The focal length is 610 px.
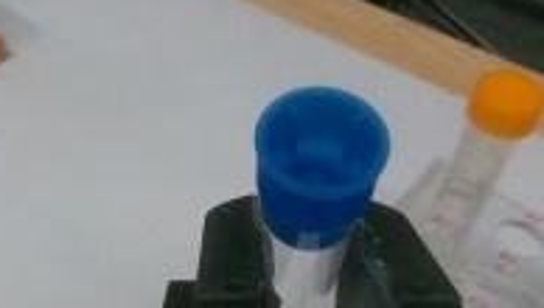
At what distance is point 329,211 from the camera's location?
7.0cm

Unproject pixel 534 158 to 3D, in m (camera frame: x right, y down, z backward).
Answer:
(0.147, 0.003, -0.352)

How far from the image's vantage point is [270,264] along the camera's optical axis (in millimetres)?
85

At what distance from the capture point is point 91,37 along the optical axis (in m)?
0.409

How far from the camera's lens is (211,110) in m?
0.362

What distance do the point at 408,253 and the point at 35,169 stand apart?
26.8 centimetres

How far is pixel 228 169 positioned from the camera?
1.068ft

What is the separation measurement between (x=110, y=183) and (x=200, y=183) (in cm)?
4.6

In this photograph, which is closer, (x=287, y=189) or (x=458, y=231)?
(x=287, y=189)

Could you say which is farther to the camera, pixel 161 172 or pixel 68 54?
pixel 68 54

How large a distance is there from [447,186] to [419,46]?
0.919ft

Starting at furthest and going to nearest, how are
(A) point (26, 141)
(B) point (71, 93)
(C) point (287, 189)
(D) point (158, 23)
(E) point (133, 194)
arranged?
(D) point (158, 23), (B) point (71, 93), (A) point (26, 141), (E) point (133, 194), (C) point (287, 189)

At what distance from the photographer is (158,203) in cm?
30.2

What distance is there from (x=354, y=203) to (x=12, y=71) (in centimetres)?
35.3

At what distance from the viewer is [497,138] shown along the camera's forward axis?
0.185 m

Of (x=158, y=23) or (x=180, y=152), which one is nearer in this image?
(x=180, y=152)

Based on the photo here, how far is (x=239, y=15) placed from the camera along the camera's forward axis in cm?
44.4

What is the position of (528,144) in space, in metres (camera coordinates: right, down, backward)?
(0.147, -0.005, -0.361)

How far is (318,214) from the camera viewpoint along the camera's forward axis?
0.070m

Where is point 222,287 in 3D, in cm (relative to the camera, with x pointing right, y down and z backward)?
(-0.6, 1.7, -7.6)

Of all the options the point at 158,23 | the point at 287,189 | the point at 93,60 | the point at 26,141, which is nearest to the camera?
the point at 287,189

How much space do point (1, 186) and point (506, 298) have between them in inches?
9.43
